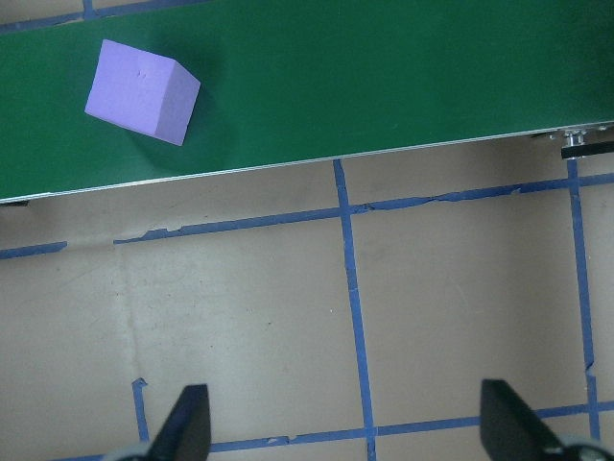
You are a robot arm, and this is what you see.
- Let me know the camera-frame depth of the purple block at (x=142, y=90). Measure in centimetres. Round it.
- 35 centimetres
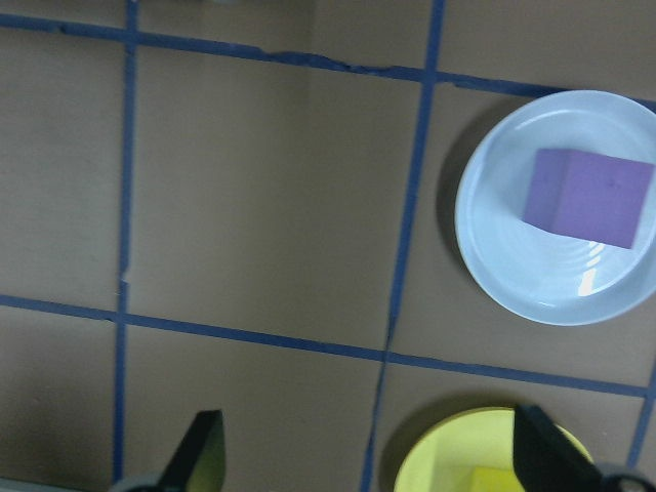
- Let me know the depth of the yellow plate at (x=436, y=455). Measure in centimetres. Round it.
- 43 centimetres
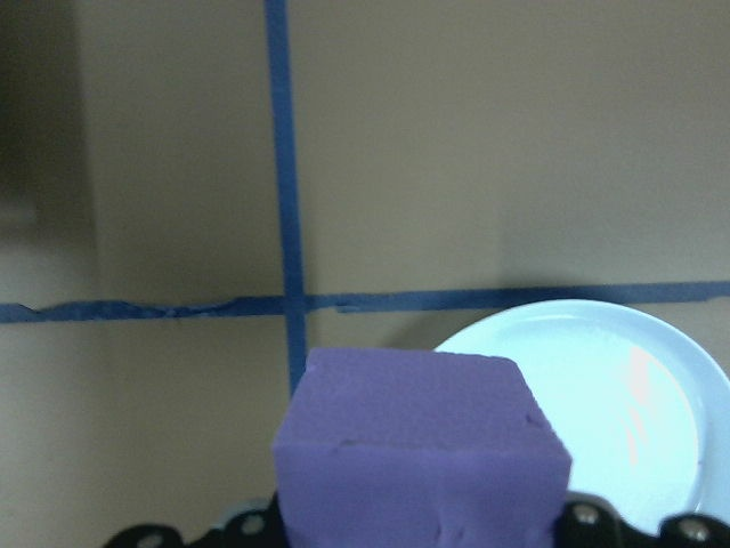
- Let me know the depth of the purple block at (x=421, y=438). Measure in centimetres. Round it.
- 11 centimetres
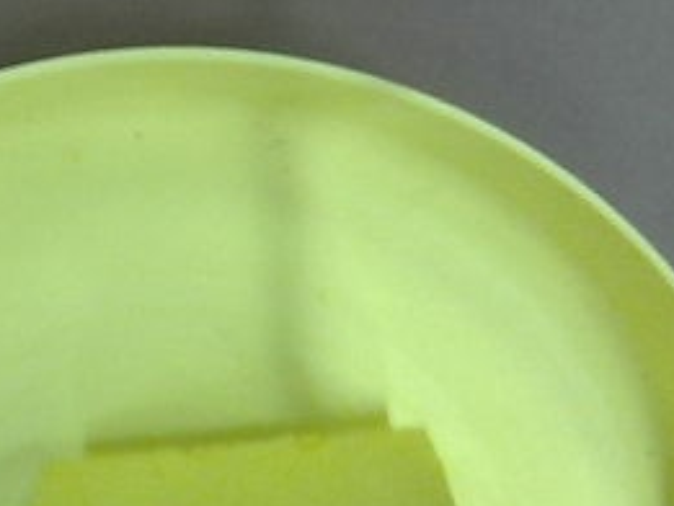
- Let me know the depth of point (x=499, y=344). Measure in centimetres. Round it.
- 19 centimetres
